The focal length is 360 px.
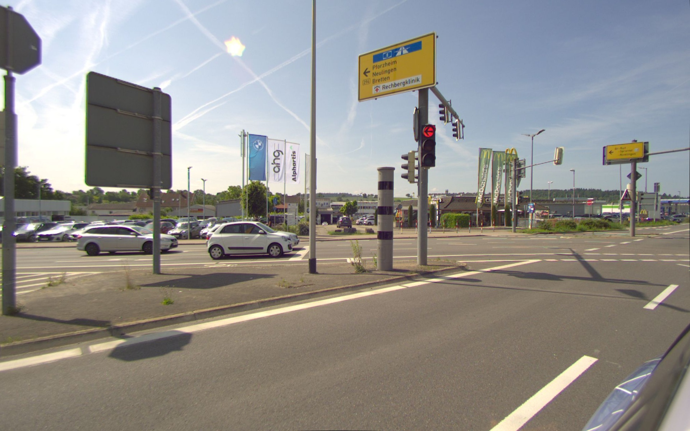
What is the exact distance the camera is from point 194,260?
14740mm

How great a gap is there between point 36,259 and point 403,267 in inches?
699

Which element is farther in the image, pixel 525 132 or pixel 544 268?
pixel 525 132

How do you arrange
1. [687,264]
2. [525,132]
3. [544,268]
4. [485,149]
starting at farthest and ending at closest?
[485,149], [525,132], [687,264], [544,268]

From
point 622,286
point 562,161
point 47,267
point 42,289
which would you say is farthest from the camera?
point 562,161

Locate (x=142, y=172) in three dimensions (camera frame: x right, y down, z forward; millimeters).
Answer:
(-5622, -1059, 10151)

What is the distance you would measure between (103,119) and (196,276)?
4611 mm

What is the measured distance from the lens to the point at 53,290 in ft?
25.7

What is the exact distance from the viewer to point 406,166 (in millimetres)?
10258

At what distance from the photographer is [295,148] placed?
32.3 meters

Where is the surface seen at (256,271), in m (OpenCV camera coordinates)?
(-2.37, 1.62, 10.03)

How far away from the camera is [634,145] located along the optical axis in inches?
928

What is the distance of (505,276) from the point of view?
28.2 feet

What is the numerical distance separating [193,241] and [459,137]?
19027 mm

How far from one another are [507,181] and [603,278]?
40510mm

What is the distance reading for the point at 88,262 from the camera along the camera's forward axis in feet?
49.4

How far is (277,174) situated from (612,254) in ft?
76.2

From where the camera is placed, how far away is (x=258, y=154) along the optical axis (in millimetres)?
28251

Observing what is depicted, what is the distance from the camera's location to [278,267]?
1071cm

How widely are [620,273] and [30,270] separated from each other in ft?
60.9

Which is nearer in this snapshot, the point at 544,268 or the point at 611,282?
the point at 611,282

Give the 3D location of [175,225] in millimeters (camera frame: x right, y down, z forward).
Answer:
(-13558, 1124, 29413)

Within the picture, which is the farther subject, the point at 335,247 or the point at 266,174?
the point at 266,174
